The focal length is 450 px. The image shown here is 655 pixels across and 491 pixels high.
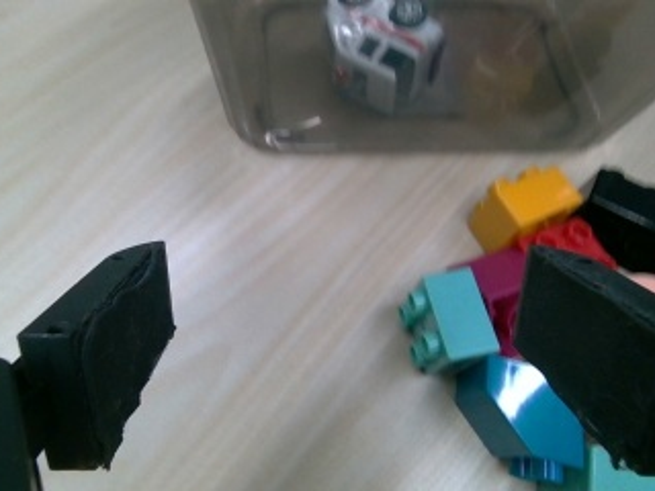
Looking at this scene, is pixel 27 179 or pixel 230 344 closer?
pixel 230 344

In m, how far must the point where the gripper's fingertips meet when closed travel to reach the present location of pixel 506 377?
0.076

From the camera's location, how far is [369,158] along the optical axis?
0.744ft

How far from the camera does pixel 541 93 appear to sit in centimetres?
18.5

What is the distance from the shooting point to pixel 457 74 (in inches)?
6.75

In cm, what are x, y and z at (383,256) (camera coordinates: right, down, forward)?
(2.5, 0.5, 20.3)

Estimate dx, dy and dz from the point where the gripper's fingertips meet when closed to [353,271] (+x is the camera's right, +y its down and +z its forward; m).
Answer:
(0.007, 0.004, 0.085)

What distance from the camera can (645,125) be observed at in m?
0.247

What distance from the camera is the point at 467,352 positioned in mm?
154

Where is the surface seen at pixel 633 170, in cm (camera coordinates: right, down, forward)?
(15.6, -3.8, 23.4)

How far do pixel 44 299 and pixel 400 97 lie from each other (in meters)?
0.173

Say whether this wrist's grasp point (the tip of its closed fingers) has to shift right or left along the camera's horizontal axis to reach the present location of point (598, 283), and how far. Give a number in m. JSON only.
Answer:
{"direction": "right", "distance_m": 0.043}

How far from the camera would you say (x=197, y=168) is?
0.714 feet

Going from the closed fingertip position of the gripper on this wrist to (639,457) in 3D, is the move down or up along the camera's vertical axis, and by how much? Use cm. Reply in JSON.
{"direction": "down", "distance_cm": 2.4}

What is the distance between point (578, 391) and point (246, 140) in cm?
17.5

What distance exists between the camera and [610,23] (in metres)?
0.153

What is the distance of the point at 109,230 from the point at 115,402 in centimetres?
14.9

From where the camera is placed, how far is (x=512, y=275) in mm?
172

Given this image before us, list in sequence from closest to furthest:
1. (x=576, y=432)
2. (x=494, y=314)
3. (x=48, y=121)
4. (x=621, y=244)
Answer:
1. (x=576, y=432)
2. (x=494, y=314)
3. (x=621, y=244)
4. (x=48, y=121)

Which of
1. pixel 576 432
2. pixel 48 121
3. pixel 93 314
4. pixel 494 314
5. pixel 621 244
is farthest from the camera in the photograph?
pixel 48 121

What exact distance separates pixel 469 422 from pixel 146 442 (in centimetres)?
12.3

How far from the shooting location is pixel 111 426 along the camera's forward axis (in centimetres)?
6.9

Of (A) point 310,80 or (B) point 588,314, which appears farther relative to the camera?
(A) point 310,80

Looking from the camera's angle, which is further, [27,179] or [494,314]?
[27,179]

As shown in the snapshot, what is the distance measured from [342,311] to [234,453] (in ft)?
0.228

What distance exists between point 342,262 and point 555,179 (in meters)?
0.096

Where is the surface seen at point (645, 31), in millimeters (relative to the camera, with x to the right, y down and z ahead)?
(110, -74, 159)
